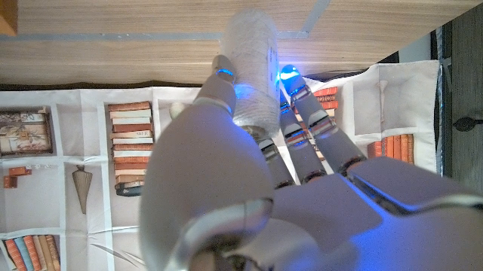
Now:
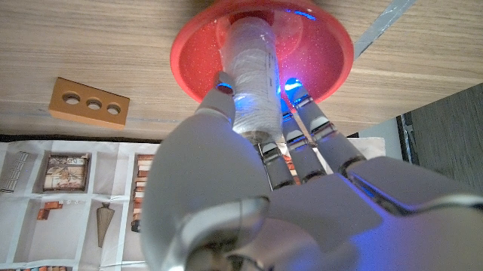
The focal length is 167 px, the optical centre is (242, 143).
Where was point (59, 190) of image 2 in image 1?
[23, 154]
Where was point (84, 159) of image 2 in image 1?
[43, 115]
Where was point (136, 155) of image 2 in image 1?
[106, 105]
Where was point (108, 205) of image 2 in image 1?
[83, 167]
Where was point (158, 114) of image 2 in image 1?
[93, 18]
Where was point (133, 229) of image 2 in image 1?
[118, 193]
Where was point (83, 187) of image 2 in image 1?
[50, 148]
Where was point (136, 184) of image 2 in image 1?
[113, 142]
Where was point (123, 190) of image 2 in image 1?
[97, 149]
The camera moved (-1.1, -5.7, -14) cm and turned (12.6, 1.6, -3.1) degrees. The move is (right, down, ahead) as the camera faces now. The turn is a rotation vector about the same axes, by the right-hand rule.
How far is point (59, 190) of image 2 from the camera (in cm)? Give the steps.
Same point in image 1: (23, 154)
Lens distortion: small
Without the rotation = (23, 154) rotated by (-12.6, -1.6, 3.1) degrees = (1, 180)
Disparity in x = 1 − 59 = -58 px
Pixels from centre = 1 − 242 = -241 px
Depth = (focal length × move right − pixels from centre × move ahead) / disparity = (167 × (-1.1) − (-241) × (-14)) / (-58) = (-183.7 − 3374) / (-58) = -3557.7 / (-58) = 61.3 cm
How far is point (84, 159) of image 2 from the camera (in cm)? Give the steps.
Same point in image 1: (43, 115)
Lens distortion: small
Without the rotation = (43, 115) rotated by (-12.6, -1.6, 3.1) degrees = (36, 141)
Disparity in x = 36 − 84 = -48 px
Pixels from centre = 36 − 242 = -206 px
Depth = (focal length × move right − pixels from centre × move ahead) / disparity = (167 × (-1.1) − (-206) × (-14)) / (-48) = (-183.7 − 2884) / (-48) = -3067.7 / (-48) = 63.9 cm
